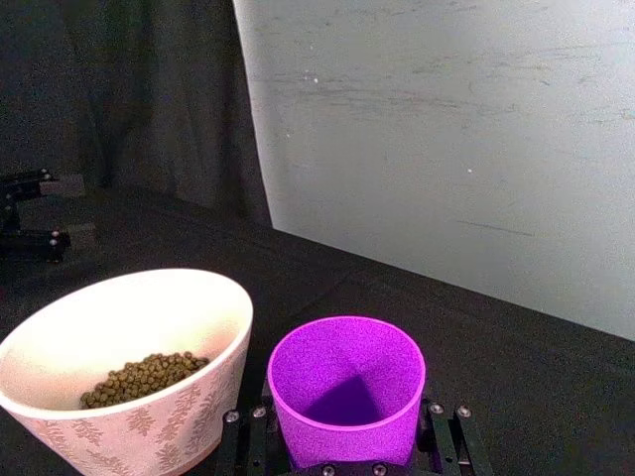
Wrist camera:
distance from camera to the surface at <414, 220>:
747 millimetres
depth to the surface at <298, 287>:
404 millimetres
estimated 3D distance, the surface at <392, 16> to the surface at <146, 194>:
540 millimetres
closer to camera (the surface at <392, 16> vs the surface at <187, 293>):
the surface at <187, 293>
